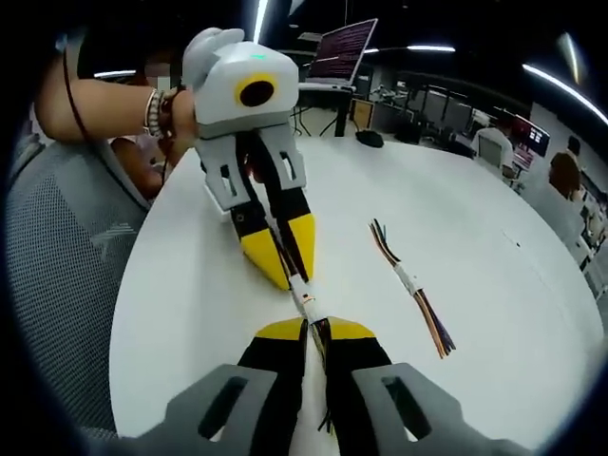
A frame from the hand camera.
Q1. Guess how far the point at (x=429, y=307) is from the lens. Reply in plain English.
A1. The z-distance from the camera to the point at (x=429, y=307) is 14.3 cm.

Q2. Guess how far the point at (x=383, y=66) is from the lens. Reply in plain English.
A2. The z-distance from the camera to the point at (x=383, y=66) is 362.6 cm.

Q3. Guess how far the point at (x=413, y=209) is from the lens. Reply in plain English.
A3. The z-distance from the camera to the point at (x=413, y=209) is 26.7 cm.

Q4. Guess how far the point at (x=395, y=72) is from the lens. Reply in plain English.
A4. The z-distance from the camera to the point at (x=395, y=72) is 359.1 cm.

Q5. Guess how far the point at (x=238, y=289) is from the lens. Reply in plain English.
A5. The z-distance from the camera to the point at (x=238, y=289) is 15.1 cm.

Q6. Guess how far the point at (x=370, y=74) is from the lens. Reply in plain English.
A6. The z-distance from the camera to the point at (x=370, y=74) is 381.2 cm.

